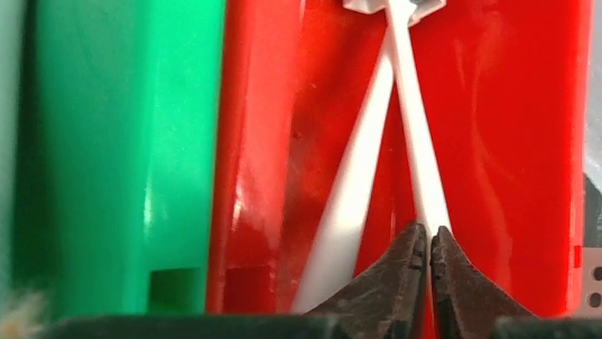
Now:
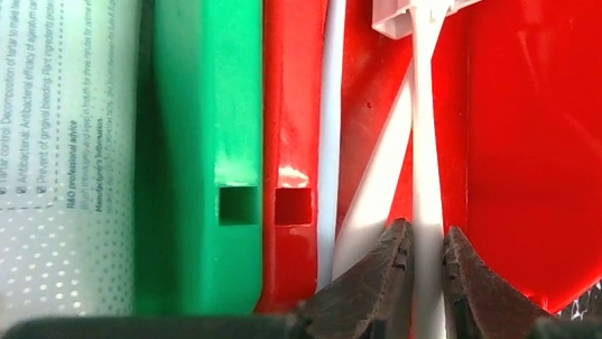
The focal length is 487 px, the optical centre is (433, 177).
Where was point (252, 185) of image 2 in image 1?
[193, 267]
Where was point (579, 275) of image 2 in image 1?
hidden
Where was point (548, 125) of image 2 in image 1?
[490, 174]
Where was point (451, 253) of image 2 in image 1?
on the gripper
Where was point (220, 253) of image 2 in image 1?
out of view
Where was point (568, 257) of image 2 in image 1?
hidden
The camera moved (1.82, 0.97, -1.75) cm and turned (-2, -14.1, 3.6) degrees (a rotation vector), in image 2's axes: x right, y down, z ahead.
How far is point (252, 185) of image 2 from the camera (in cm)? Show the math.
In image 1: (193, 267)
Lens distortion: small
Corrected for the turn = (193, 267) rotated by (2, 14.1, -3.6) degrees = (334, 253)
Disparity in x = 334 - 252 = 82 px
Pixels from centre = 334 - 433 = -99 px
Depth = (focal length * move right - pixels from centre * move ahead) / disparity = (487 * 1.82 - (-99) * (-1.75)) / 82 = (886.34 - 173.25) / 82 = 713.09 / 82 = 8.7 cm
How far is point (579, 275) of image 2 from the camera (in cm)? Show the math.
In image 1: hidden, so can't triangulate
Depth ~ 16.6 cm
